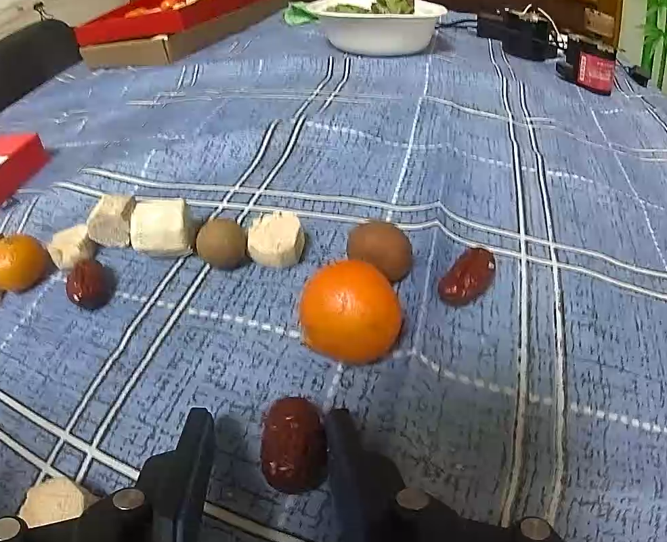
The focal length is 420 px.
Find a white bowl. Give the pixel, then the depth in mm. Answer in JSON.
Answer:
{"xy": [380, 34], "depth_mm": 365}

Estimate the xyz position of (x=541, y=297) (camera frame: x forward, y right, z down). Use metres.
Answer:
(0.161, 0.088, 0.008)

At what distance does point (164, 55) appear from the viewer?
17.75 inches

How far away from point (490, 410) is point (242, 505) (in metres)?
0.09

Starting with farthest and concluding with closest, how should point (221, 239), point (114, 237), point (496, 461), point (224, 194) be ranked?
point (224, 194), point (114, 237), point (221, 239), point (496, 461)

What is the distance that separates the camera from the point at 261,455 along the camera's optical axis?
0.386 ft

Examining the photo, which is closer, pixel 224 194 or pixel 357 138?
pixel 224 194

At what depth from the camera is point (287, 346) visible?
0.487ft

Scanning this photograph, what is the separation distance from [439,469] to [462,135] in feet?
0.71

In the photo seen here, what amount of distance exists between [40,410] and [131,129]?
0.26 metres

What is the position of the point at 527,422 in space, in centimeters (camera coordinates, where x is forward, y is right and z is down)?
(12.2, 6.7, 4.7)

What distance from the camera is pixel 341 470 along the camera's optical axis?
86 millimetres

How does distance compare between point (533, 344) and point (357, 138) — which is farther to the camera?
point (357, 138)

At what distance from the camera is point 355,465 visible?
0.09m

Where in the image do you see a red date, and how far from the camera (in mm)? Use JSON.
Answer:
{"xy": [292, 444], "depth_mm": 106}

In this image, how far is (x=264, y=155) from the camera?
0.25m

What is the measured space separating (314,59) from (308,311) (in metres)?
0.35

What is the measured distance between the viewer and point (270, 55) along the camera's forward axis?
1.372 feet

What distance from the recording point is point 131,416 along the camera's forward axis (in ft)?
0.42
